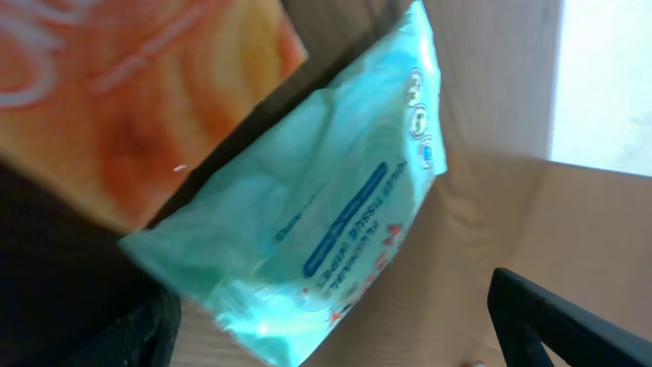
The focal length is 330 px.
Which side of the fingers is the orange packet seen at 132,92 on, and how far over? A rough figure will do.
Left by 30 mm
How far up or down in the gripper frame must the TCP shift to be aligned with the orange packet seen at 132,92? A rough figure will do.
Up by 62 mm
